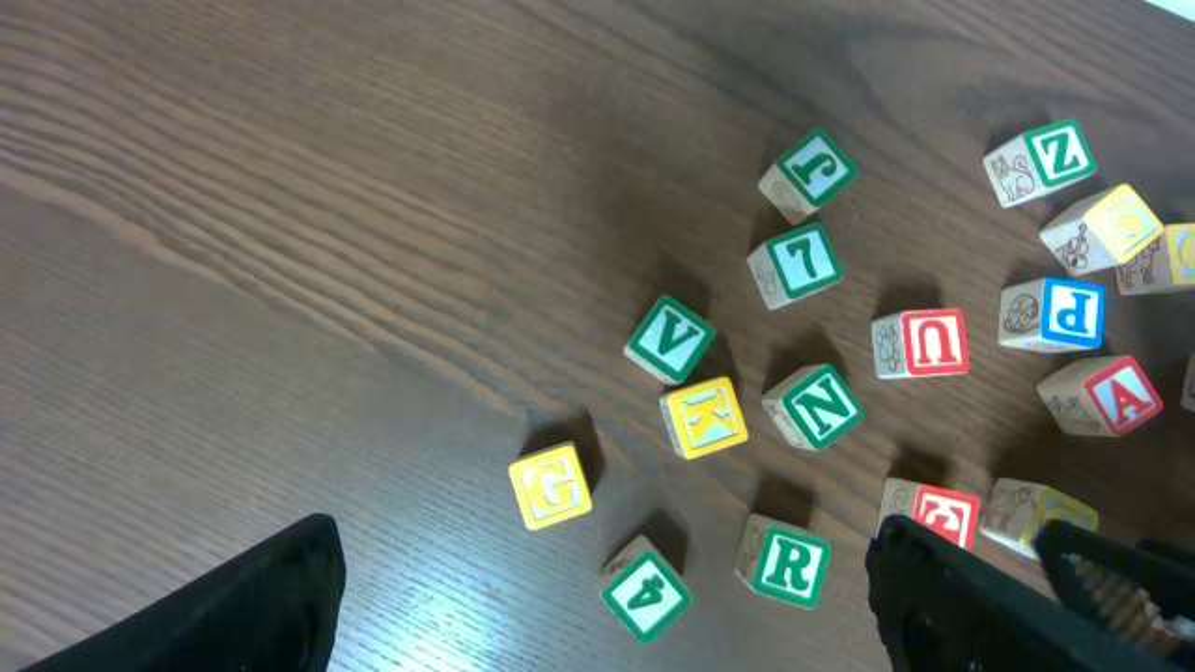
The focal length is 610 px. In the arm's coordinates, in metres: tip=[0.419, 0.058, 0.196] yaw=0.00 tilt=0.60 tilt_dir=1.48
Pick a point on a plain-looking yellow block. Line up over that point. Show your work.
Plain-looking yellow block: at (549, 484)
Going straight down, the gripper lands at: (573, 467)
Offset right in the picture ≈ -0.010 m
Offset up in the picture ≈ -0.007 m
Picture right, in the arm's axes = (cos(yaw), sin(yaw)) = (cos(0.00), sin(0.00)) = (1.000, 0.000)
Picture up, in the arm's axes = (-sin(yaw), cos(yaw)) = (0.000, 1.000)
Move = offset right × picture right + offset up × picture up = -0.010 × (1.000, 0.000) + (-0.007) × (0.000, 1.000) = (-0.010, -0.007) m
Goal = tip + move = (0.419, 0.058) + (-0.010, -0.007) = (0.409, 0.051) m
Length of the move = √((-0.010)² + (-0.007)²) = 0.012 m
Lined up before moving (within 0.02 m)? 0.012 < 0.02, so yes
